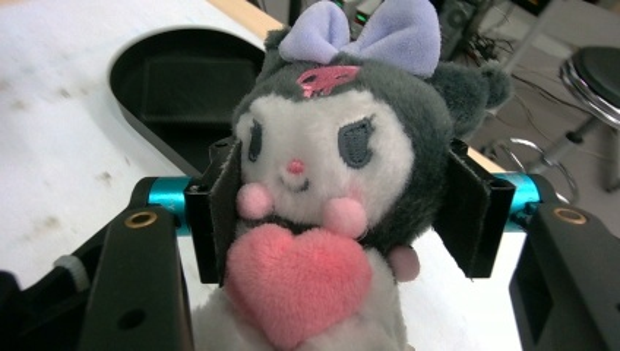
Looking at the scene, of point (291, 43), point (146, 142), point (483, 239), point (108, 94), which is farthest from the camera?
point (108, 94)

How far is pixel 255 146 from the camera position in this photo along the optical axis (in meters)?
0.098

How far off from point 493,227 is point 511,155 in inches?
52.68

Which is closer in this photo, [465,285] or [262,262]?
[262,262]

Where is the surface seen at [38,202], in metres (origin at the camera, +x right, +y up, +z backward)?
(-0.213, -0.022, -0.248)

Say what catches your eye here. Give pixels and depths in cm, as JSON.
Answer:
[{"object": "plush toy", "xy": [329, 182], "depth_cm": 8.7}]

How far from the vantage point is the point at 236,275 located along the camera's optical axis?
81 mm

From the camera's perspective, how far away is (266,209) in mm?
94

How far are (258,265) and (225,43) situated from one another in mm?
352

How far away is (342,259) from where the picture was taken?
78 mm

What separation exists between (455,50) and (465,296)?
1.501m

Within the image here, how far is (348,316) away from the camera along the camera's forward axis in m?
0.076

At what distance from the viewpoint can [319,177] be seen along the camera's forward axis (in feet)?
0.288

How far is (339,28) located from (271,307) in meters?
0.103

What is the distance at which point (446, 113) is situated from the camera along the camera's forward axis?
95 millimetres

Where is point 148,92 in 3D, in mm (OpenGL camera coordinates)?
(-146, 75, -287)

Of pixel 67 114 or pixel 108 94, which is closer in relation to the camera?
pixel 67 114

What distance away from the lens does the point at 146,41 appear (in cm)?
34.0
